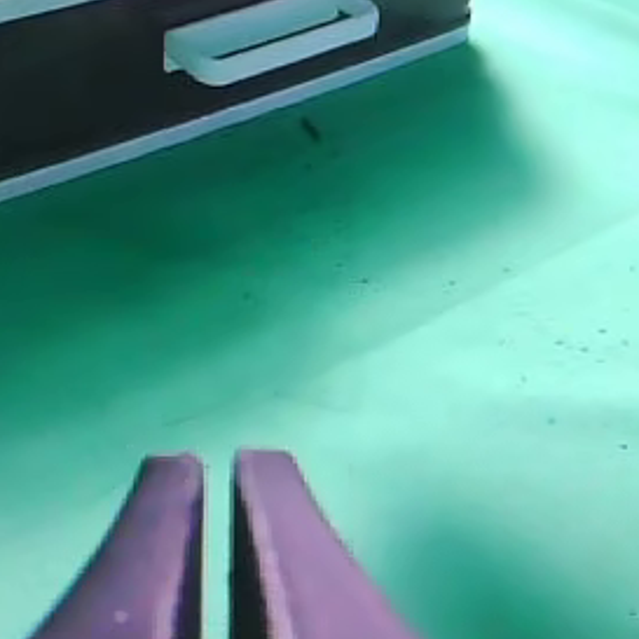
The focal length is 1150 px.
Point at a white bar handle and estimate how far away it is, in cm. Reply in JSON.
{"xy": [242, 43], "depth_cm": 50.4}
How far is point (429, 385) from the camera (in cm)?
45.4
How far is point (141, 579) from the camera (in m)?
0.091
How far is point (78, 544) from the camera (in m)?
0.385
